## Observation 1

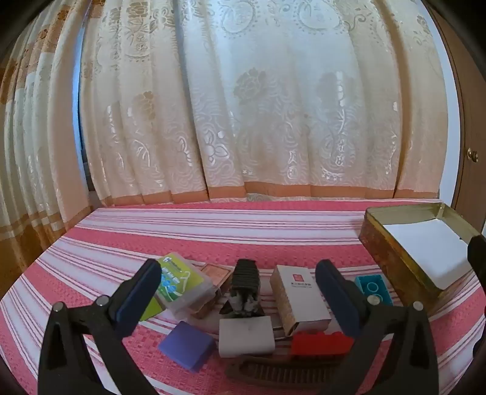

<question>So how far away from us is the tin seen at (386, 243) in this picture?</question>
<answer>19.2 cm</answer>
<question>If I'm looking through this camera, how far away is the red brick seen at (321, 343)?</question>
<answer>10.7 cm</answer>
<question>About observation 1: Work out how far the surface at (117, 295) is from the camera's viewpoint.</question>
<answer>6.5 cm</answer>
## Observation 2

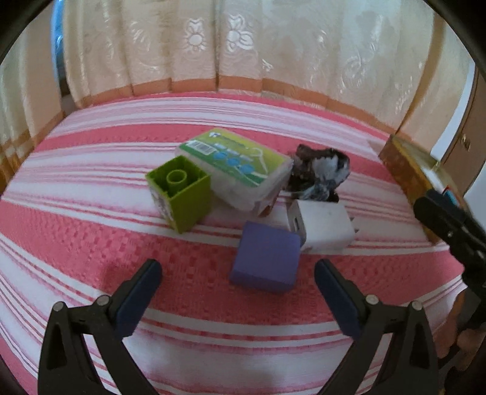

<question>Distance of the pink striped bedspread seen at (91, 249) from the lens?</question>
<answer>11.3 cm</answer>
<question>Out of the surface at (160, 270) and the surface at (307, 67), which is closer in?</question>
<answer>The surface at (160, 270)</answer>
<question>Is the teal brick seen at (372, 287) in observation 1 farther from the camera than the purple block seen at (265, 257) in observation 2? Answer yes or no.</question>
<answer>Yes</answer>
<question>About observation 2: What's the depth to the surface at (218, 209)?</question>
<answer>15.1 cm</answer>
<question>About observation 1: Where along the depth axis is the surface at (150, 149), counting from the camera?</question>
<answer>40.7 cm</answer>
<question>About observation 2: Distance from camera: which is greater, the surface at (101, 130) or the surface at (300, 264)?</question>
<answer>The surface at (101, 130)</answer>
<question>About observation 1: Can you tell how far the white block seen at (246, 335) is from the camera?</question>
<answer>13.2 cm</answer>
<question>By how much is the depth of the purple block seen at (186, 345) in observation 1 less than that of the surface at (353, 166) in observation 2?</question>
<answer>9.7 cm</answer>
